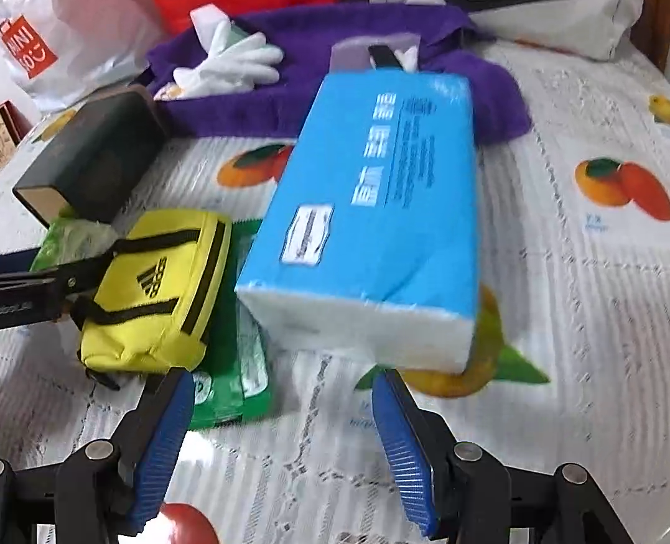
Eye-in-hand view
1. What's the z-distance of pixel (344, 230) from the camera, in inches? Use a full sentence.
Along the camera's viewing axis, pixel (344, 230) is 5.4in out.
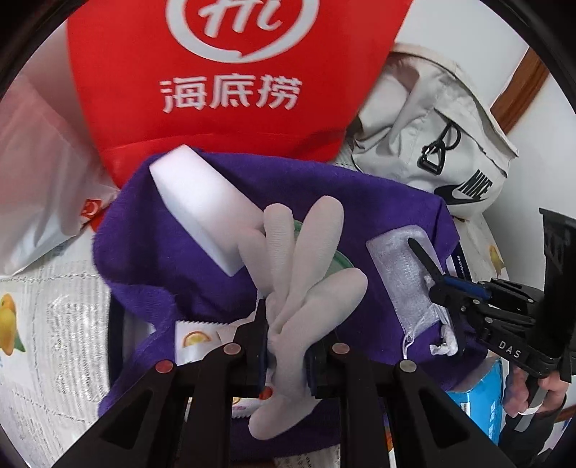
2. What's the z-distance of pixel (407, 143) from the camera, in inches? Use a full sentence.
Along the camera's viewing axis, pixel (407, 143) is 7.2in out.
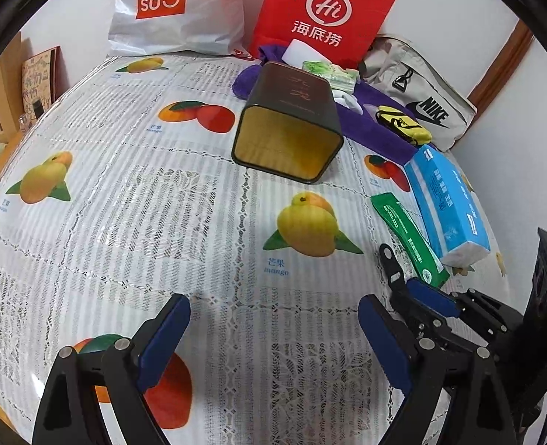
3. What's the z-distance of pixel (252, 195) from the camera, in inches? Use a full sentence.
Along the camera's viewing axis, pixel (252, 195) is 7.0in out.
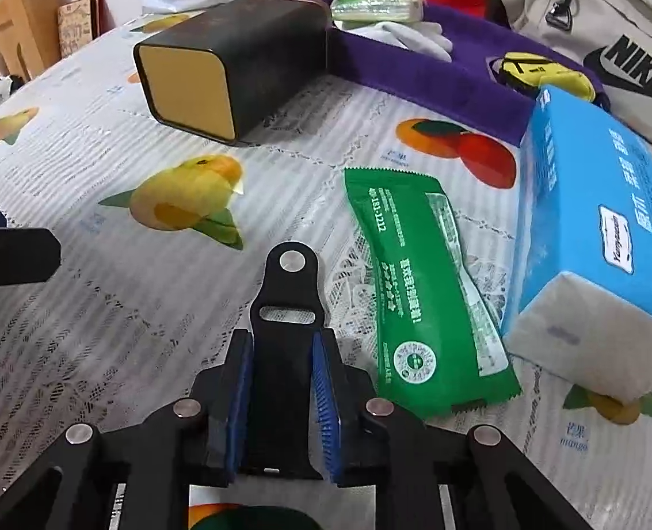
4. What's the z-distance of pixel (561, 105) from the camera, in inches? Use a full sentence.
Along the camera's viewing axis, pixel (561, 105) is 5.9in out.
